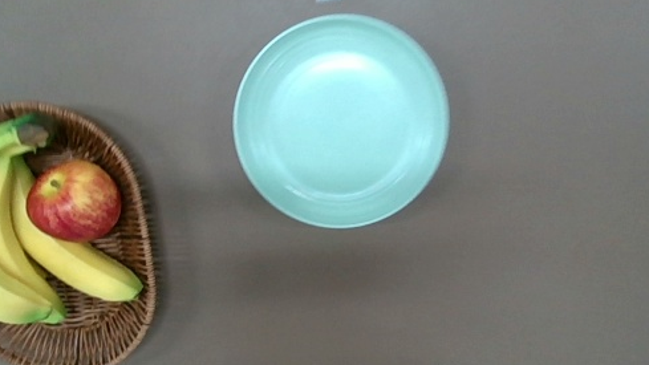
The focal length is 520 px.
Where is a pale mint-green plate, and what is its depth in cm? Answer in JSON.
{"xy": [340, 125], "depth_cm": 49.6}
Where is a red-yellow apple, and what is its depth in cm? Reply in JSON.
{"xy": [74, 205], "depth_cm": 45.1}
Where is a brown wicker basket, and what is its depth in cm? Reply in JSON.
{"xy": [101, 332], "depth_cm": 52.8}
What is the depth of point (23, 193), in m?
0.469
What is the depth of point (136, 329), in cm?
51.4
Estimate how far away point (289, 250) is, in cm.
52.6
